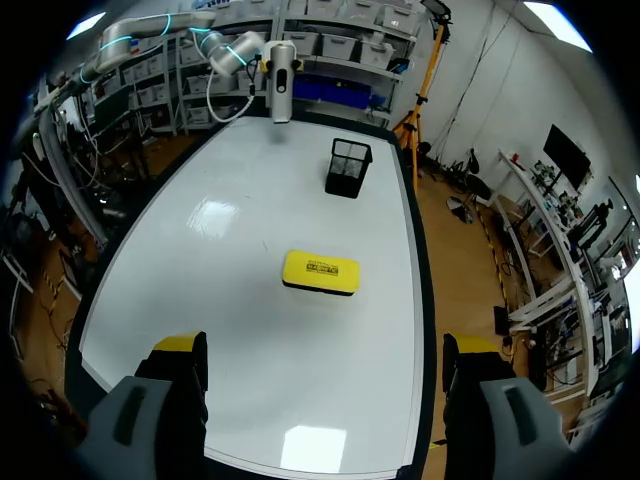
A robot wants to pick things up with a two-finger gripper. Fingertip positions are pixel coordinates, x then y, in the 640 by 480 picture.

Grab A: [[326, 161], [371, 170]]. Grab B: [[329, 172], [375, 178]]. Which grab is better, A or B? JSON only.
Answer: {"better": "A", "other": "slips"}

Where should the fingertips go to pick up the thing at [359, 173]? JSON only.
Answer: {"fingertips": [[327, 160], [370, 167]]}

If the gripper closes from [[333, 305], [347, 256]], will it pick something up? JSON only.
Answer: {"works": true}

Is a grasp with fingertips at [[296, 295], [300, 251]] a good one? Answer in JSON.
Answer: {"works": true}

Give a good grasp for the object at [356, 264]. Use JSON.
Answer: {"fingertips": [[315, 252], [319, 301]]}

